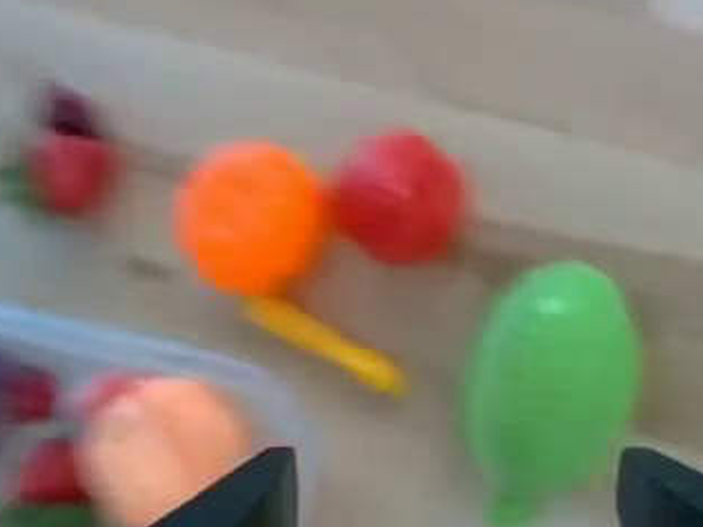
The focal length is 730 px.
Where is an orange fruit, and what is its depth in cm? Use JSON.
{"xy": [252, 212], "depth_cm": 23.5}
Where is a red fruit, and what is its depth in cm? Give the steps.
Position in the image: (399, 194)
Edges: (353, 152), (451, 249)
Apparent size = sqrt((451 - 353)^2 + (249 - 152)^2) = 138 px
True size ≈ 4.3 cm
Depth = focal length * true size / apparent size = 730 * 4.3 / 138 = 22.7 cm
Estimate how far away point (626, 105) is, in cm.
24.2
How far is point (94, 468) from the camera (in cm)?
23.8
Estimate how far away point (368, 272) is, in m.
0.262
